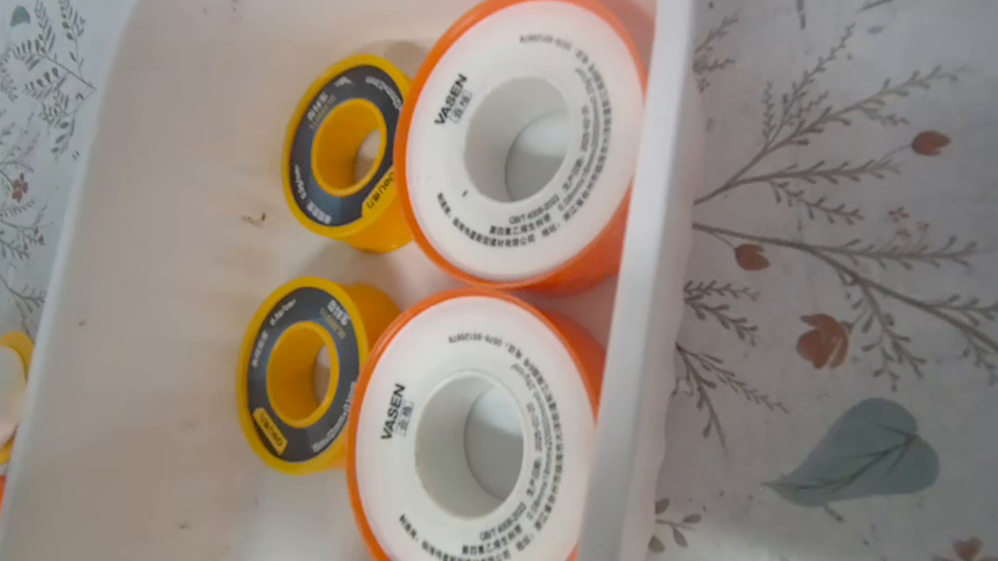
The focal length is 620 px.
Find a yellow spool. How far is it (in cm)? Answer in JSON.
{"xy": [318, 318], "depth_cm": 18.4}
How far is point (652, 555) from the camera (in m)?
0.15
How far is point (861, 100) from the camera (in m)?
0.15
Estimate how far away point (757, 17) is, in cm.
15.9
